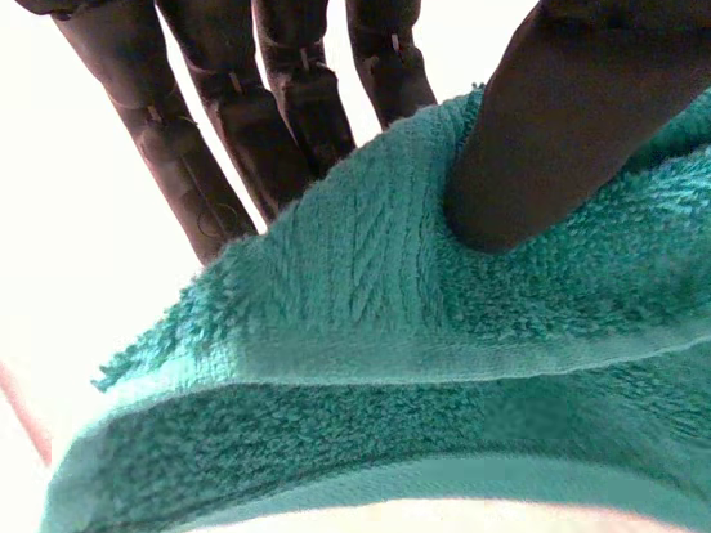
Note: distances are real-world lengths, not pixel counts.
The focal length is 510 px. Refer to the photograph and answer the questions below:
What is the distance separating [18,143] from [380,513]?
0.670 m

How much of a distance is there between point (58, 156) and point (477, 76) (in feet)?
1.830

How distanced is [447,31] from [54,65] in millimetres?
555

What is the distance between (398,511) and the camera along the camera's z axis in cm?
49.5

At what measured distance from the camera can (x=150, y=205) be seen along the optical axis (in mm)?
636

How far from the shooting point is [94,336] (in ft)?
1.975

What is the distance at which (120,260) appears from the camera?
623mm

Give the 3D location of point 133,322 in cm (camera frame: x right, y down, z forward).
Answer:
(-26.1, 6.6, 59.7)

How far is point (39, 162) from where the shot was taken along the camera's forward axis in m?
0.682

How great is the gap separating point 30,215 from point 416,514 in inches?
23.62

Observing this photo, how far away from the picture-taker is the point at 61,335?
0.610 m

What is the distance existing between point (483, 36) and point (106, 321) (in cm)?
57.5

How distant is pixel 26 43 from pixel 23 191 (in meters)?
0.242

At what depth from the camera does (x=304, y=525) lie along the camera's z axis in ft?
1.666

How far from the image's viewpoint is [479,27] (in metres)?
0.619

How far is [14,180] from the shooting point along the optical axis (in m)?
0.681

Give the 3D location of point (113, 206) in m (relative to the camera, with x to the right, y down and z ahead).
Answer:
(-0.308, -0.077, 0.644)

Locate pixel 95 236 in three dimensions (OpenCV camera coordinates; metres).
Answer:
(-0.327, -0.038, 0.637)
